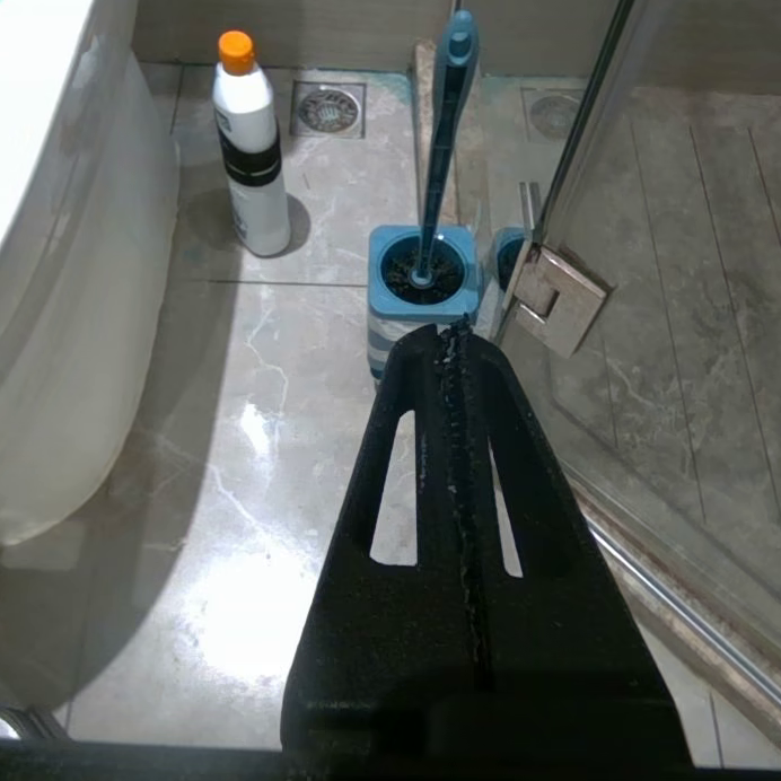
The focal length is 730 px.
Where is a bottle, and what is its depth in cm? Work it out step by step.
Position in the image: (242, 85)
Edge pixels: (222, 148), (277, 138)
Apparent size = sqrt((277 - 222)**2 + (148 - 138)**2) = 56 px
Real size ~ 5.4 cm
Distance from the camera = focal length * real size / apparent size = 730 * 5.4 / 56 = 70.4 cm
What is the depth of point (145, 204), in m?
0.770
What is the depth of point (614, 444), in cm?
57.6
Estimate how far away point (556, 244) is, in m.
0.458
